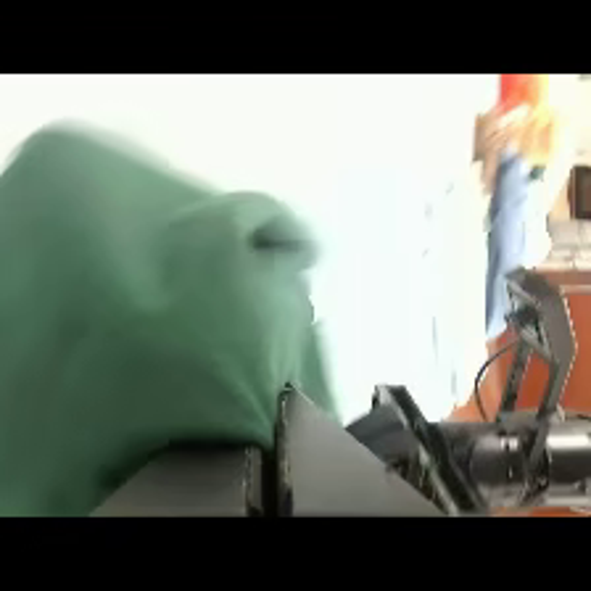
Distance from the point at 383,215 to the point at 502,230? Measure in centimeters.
57.3
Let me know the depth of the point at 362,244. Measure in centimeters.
61.5
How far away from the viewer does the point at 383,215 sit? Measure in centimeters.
66.2
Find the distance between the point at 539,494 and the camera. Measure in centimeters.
39.7
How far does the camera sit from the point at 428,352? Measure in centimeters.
80.9
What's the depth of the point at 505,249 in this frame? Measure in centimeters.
115.0
